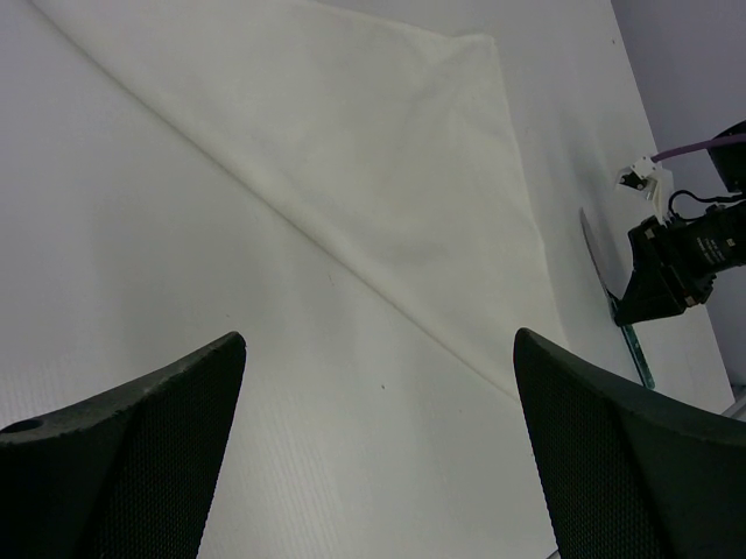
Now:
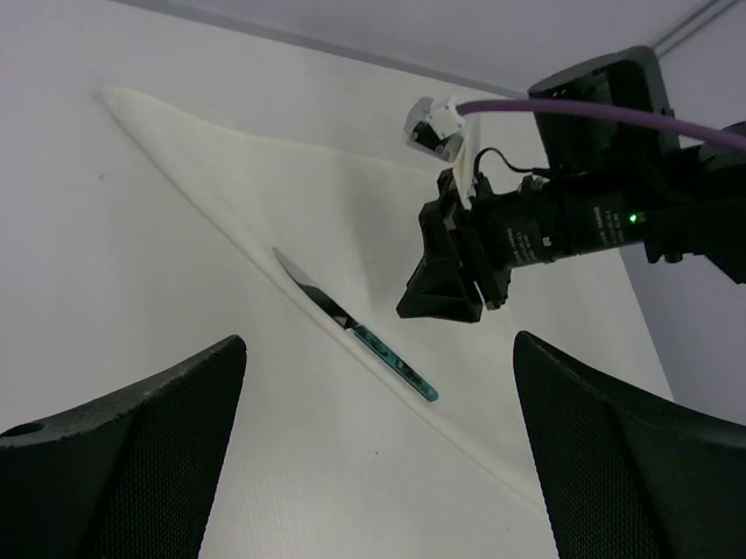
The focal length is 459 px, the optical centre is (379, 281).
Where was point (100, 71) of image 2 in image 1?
out of view
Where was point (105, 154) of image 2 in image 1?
out of view
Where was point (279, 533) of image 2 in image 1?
[272, 493]
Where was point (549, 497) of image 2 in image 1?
on the gripper
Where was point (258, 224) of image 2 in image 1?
[209, 105]
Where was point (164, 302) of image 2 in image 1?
[88, 217]
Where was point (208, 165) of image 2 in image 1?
[128, 22]
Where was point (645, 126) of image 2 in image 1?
moved
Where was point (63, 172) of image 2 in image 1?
out of view
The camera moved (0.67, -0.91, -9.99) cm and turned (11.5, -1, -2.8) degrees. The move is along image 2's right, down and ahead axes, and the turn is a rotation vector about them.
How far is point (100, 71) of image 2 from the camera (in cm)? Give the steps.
Match in image 1: out of view, so can't triangulate
Depth by eye ≈ 43.3 cm
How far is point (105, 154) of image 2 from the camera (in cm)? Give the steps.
Match in image 1: out of view, so can't triangulate
Depth by eye ≈ 40.9 cm
